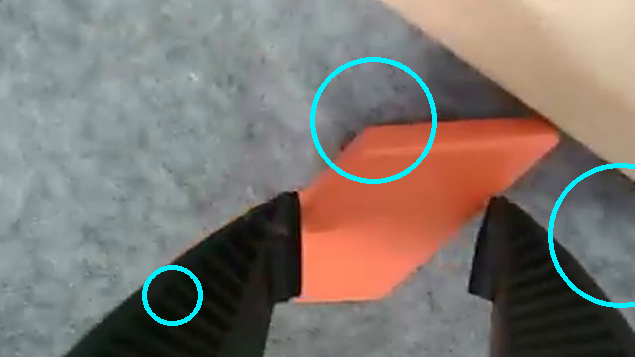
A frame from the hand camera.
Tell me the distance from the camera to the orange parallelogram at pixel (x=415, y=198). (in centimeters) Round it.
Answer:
about 12 centimeters
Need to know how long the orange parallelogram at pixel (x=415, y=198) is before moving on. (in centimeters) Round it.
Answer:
about 5 centimeters
